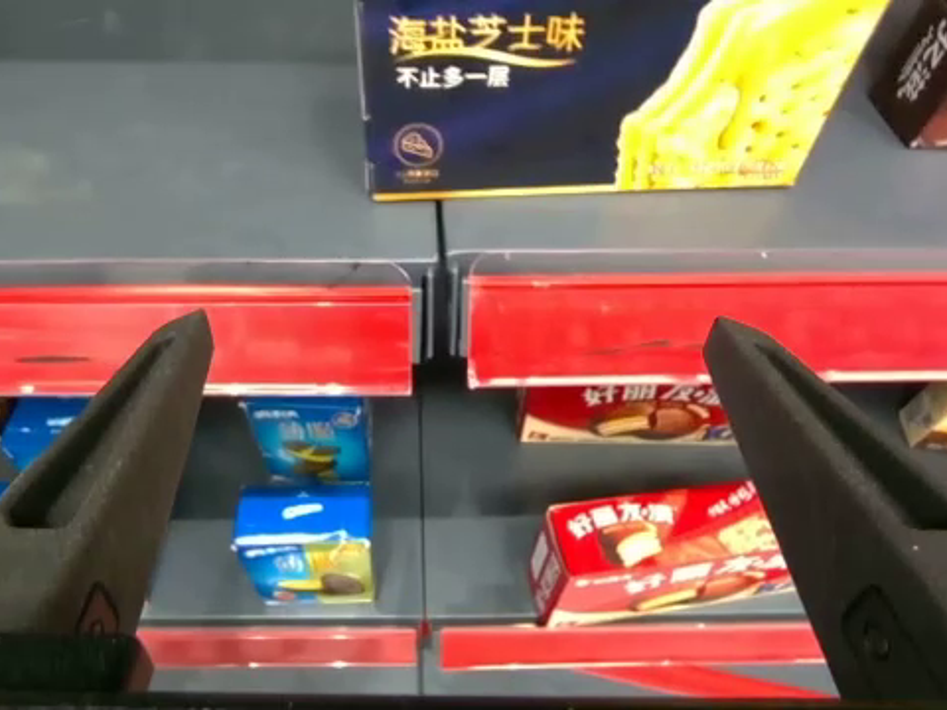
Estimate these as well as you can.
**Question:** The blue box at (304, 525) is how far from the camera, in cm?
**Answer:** It's about 45.3 centimeters away.

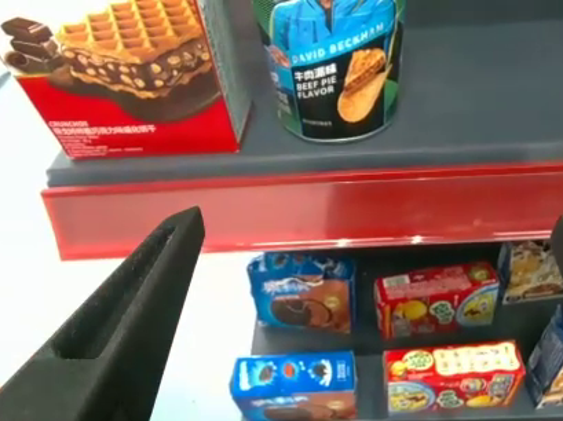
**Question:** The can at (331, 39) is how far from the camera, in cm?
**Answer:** It's about 18.9 centimeters away.

